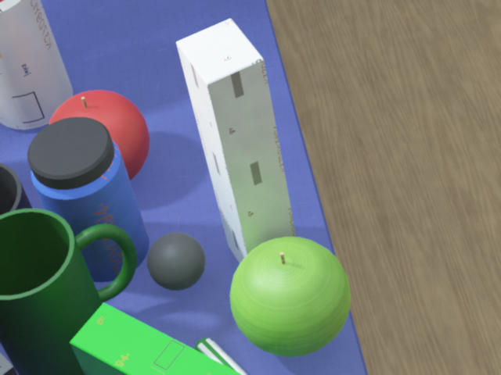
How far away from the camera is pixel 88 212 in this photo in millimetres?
781

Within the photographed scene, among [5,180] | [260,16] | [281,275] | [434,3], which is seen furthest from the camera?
[434,3]

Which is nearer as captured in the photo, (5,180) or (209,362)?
(209,362)

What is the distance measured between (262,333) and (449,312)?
107.9 cm

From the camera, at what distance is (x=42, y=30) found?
912 mm

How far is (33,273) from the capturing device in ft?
2.65

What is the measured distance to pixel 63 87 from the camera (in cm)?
96.0

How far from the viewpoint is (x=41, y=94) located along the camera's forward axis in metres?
0.94

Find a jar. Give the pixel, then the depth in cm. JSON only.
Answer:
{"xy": [88, 188], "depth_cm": 76.9}

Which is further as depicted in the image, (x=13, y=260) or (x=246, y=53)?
(x=13, y=260)

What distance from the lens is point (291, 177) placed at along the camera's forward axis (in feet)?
2.92

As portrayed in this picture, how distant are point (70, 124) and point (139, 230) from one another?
0.10m

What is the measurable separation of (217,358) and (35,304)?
132mm

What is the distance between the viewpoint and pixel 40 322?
2.406ft

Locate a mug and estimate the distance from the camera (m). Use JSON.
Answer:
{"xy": [57, 301], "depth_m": 0.729}

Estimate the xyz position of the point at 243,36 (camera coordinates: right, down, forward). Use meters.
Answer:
(-0.005, -0.093, 0.692)

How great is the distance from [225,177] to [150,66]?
0.29m

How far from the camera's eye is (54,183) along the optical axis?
2.499 feet

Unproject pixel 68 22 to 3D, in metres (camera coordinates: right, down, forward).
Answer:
(-0.171, -0.156, 1.060)
